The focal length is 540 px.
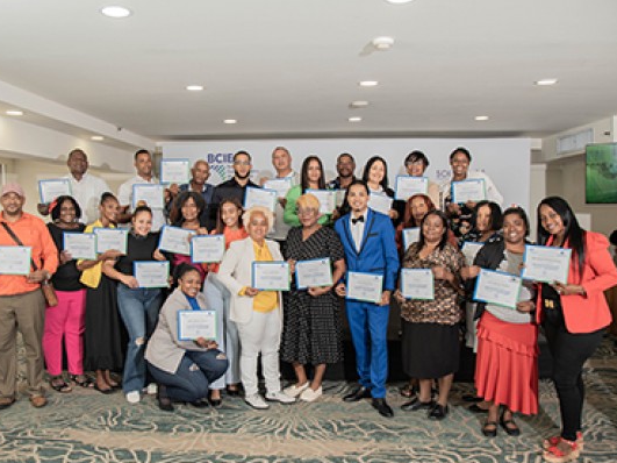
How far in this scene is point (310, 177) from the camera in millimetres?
4596

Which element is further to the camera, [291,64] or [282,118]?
[282,118]

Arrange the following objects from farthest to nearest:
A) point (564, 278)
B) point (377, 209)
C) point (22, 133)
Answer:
point (22, 133) → point (377, 209) → point (564, 278)

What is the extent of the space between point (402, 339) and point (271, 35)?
229cm

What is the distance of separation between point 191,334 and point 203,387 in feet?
1.49

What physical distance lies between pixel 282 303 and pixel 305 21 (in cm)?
202

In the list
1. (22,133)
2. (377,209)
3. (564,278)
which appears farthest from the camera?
(22,133)

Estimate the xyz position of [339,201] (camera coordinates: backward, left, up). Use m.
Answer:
(-5.14, -0.30, 0.28)

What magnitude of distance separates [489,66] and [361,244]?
194 cm

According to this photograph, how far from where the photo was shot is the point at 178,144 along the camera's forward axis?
26.2 feet

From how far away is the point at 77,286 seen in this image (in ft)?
13.9

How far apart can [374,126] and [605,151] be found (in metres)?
2.92

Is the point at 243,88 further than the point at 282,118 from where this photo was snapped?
No

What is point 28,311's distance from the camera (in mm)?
3866

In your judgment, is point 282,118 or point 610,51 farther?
point 282,118

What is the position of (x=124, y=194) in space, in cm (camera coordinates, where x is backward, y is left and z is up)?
(-538, 184, 37)

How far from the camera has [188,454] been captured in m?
3.28

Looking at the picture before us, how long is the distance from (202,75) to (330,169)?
3.54 meters

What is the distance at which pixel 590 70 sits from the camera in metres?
4.65

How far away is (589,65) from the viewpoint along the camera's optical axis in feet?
14.8

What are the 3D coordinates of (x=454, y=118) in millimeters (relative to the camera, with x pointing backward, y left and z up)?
(-7063, -1894, 1467)

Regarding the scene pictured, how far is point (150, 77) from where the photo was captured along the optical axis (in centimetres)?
475

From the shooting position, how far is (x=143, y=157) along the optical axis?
5.34 m
